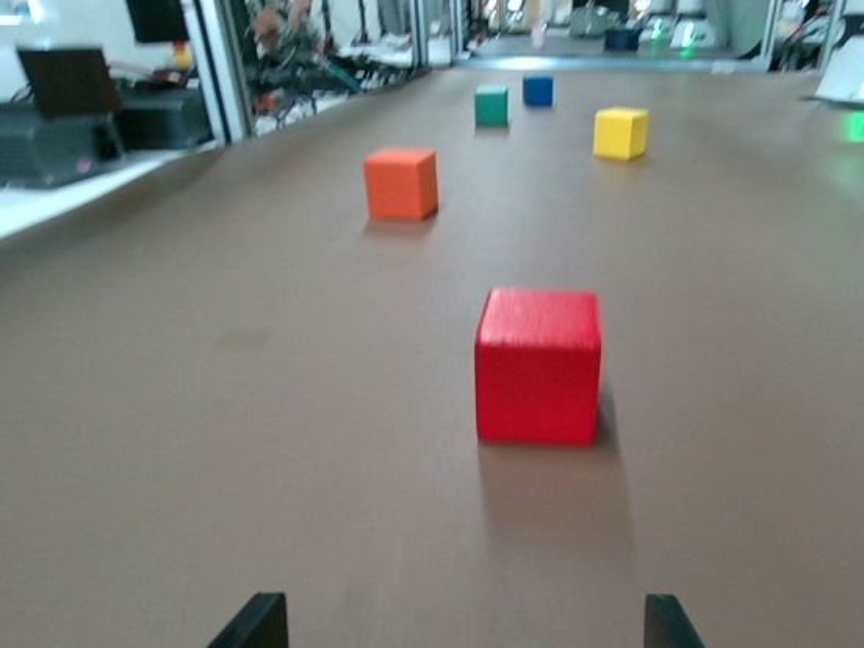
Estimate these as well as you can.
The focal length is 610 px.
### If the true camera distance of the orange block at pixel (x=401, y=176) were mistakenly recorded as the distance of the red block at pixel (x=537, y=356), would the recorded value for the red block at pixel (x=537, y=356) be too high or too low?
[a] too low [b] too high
b

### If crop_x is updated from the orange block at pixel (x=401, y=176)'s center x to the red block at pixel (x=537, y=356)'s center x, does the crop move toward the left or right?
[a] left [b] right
b

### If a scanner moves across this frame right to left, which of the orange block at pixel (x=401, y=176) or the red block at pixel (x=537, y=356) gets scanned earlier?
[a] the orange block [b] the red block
b

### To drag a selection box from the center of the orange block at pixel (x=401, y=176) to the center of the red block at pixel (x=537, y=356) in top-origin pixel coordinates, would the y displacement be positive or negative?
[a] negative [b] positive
b

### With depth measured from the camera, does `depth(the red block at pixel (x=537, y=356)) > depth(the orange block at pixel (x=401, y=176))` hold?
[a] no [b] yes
a

